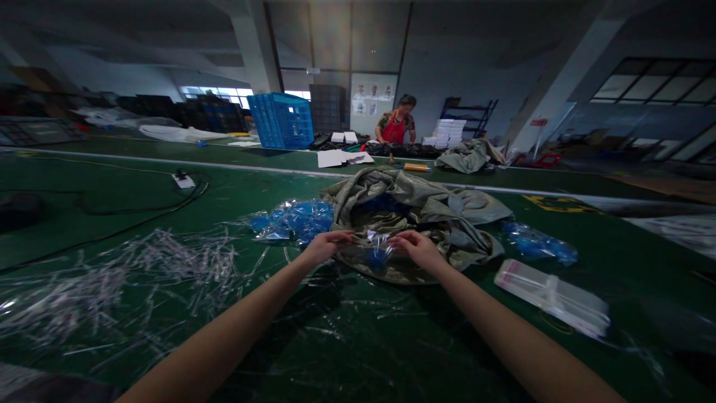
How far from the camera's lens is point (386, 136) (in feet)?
7.422

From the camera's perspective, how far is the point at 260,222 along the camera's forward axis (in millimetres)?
564

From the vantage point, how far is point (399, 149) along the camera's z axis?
1721 mm

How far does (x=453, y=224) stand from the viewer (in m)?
0.515

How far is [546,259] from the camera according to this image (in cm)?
49.6

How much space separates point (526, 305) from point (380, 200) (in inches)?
20.96

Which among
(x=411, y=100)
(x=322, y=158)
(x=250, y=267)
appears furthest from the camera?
(x=411, y=100)

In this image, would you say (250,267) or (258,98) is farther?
(258,98)

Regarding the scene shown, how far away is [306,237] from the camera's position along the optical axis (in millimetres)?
501

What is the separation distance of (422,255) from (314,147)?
1768 mm

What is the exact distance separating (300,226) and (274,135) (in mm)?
1474

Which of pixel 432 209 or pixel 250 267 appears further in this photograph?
pixel 432 209

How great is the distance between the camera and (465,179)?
4.547 ft

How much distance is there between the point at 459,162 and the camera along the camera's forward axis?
49.18 inches

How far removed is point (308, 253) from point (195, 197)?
71.9 cm

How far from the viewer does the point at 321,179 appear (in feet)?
3.350

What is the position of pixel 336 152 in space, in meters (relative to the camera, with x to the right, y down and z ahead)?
(-0.214, -0.540, 1.375)

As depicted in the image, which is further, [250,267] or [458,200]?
[458,200]

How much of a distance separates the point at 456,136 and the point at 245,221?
7.424ft

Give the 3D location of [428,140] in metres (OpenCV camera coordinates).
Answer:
(0.770, -0.990, 2.051)

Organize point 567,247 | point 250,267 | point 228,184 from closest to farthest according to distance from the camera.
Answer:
point 250,267, point 567,247, point 228,184

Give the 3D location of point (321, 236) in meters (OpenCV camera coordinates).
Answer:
(-0.095, 0.098, 0.394)

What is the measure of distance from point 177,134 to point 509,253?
2.727 m
